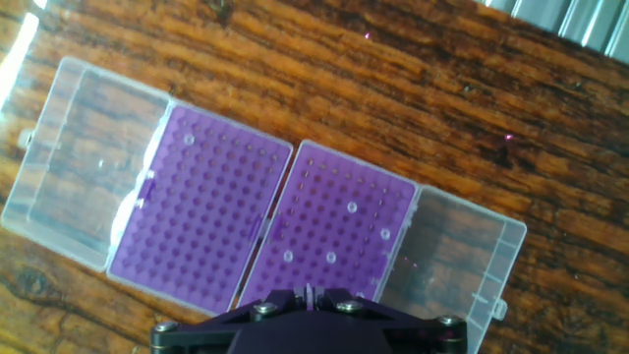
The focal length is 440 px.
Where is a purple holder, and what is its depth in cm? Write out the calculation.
Location: (208, 190)
Edges: (165, 297), (234, 123)
Size in the image = sqrt((234 - 165)**2 + (297 - 123)**2) = 187 px
Actual size ~ 11.8 cm
Distance from the camera = focal length * actual size / size in the image = 440 * 11.8 / 187 = 27.8 cm
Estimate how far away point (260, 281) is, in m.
0.285
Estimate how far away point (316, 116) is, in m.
0.329
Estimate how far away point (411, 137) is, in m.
0.331
